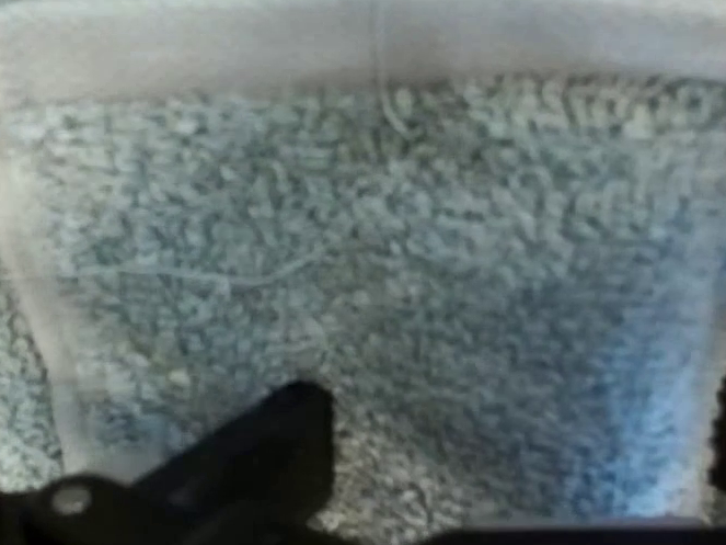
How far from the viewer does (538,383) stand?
0.473 ft

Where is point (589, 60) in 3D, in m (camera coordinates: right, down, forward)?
(0.035, -0.033, 0.123)

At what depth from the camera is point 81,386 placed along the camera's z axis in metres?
0.140

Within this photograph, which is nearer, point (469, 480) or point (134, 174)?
point (134, 174)

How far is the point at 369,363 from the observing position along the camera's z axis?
0.144 meters

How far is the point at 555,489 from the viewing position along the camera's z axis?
0.504 ft

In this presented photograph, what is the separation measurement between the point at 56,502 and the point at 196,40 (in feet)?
0.223

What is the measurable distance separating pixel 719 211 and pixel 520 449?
5.5cm

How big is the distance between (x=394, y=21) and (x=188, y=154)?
0.038 m

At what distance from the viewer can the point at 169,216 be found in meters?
0.130

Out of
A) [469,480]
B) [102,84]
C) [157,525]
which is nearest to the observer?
[157,525]

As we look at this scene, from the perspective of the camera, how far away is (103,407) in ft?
0.467

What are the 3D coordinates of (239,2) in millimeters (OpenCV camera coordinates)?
(-19, -40, 119)

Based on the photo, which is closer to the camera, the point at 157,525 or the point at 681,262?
the point at 157,525

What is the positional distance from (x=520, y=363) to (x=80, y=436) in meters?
0.079

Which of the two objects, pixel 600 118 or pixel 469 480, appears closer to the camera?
pixel 600 118

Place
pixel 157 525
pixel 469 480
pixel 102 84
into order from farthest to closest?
pixel 469 480, pixel 102 84, pixel 157 525

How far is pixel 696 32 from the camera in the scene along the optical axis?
121 millimetres

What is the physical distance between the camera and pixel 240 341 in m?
0.140

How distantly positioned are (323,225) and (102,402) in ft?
0.167

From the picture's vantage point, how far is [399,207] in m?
0.129

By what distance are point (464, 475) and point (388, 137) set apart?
0.067 metres

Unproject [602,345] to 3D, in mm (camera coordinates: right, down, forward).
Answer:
(42, 13, 140)
